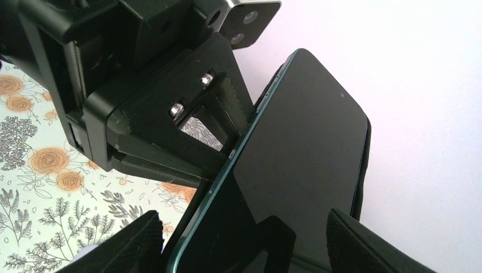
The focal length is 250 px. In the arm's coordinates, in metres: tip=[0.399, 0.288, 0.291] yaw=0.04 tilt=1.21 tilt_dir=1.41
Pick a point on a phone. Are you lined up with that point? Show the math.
Phone: at (291, 176)
Where the gripper would land, going straight down: (246, 225)
Offset right in the picture ≈ 0.018 m
Offset up in the picture ≈ 0.022 m
Picture right, in the arm's axes = (cos(yaw), sin(yaw)) = (cos(0.04), sin(0.04)) = (0.999, 0.040)
Picture up, in the arm's axes = (-sin(yaw), cos(yaw)) = (-0.040, 0.999)
Move = offset right × picture right + offset up × picture up = 0.018 × (0.999, 0.040) + 0.022 × (-0.040, 0.999) = (0.017, 0.023) m
Goal = tip + move = (0.399, 0.288) + (0.017, 0.023) = (0.416, 0.311) m
Length of the move = √(0.017² + 0.023²) = 0.029 m
Lined up (within 0.02 m)? 0.029 ≥ 0.02, so no
